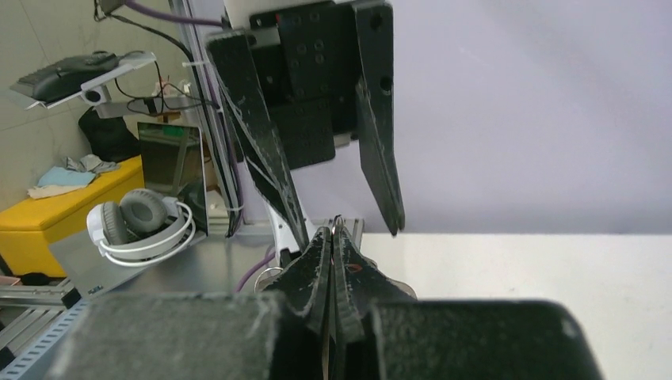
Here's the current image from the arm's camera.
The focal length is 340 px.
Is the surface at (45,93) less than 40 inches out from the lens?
yep
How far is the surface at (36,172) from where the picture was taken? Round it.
86 inches
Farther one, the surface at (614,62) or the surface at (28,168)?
the surface at (28,168)
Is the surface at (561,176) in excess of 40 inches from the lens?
nope
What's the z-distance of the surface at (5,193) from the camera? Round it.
80 inches
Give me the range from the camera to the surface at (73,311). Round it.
23 inches
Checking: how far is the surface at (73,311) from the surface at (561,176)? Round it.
37 inches
